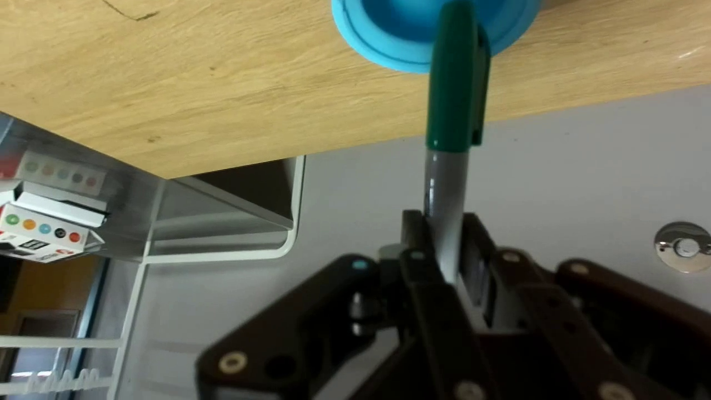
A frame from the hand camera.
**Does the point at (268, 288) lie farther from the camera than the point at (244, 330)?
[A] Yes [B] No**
A

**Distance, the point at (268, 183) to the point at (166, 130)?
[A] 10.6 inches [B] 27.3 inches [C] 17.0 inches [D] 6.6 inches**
C

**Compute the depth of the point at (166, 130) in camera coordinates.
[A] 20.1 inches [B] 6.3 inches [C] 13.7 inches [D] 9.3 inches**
A

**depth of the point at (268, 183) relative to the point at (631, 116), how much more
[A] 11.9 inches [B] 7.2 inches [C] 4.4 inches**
A

